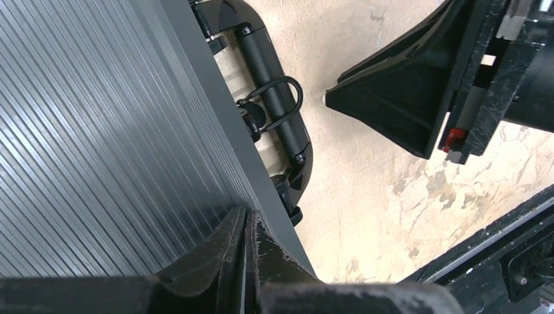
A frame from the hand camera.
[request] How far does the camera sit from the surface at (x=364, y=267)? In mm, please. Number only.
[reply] 324
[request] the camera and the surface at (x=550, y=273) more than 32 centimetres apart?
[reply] yes
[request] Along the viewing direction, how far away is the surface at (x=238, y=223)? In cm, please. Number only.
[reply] 11.8
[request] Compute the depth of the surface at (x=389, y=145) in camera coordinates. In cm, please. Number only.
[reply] 29.8
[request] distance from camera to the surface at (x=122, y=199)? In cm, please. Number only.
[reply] 12.8
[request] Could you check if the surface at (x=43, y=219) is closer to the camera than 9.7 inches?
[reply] yes
